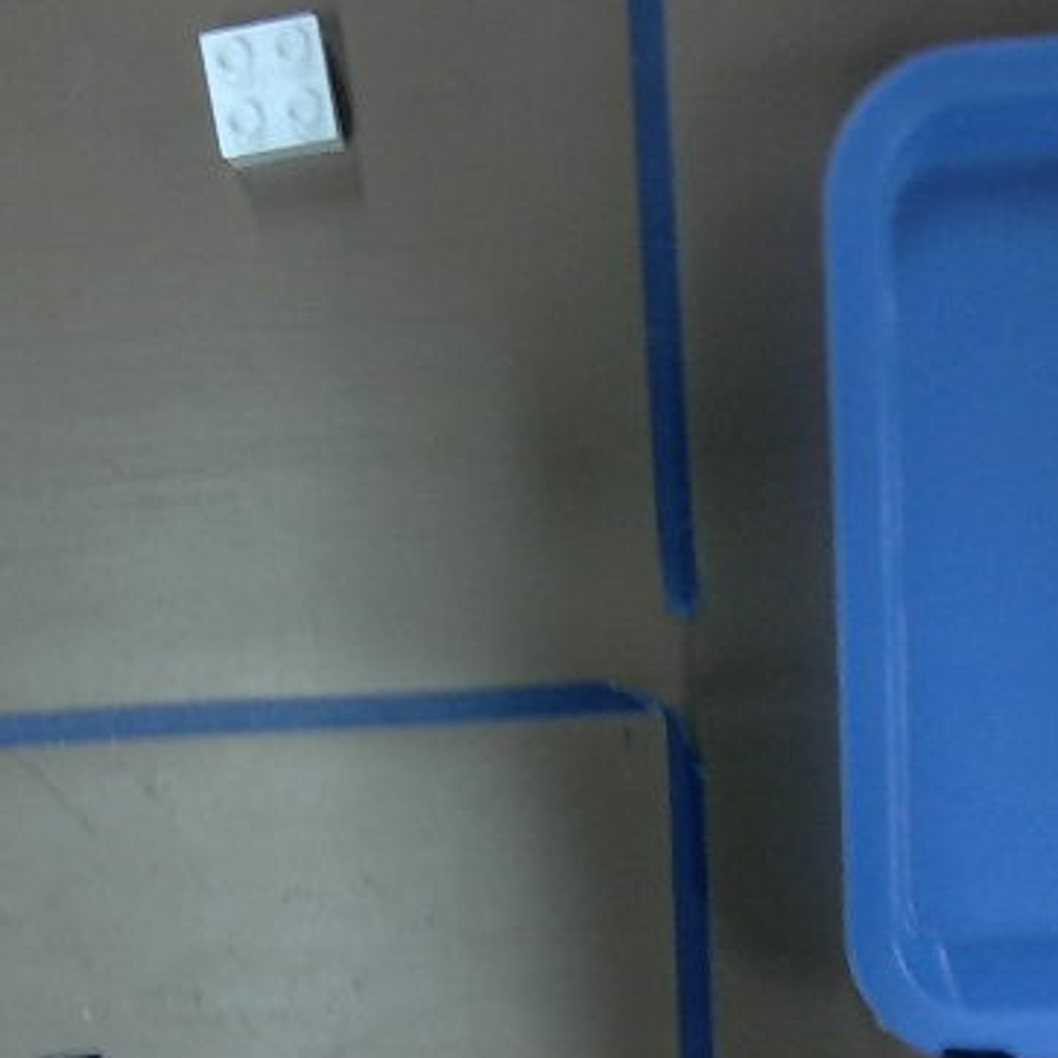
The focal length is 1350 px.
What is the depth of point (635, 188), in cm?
36.7
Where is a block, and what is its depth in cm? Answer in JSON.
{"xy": [270, 71], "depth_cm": 36.1}
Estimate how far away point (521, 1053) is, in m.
0.403
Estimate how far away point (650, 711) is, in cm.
38.8
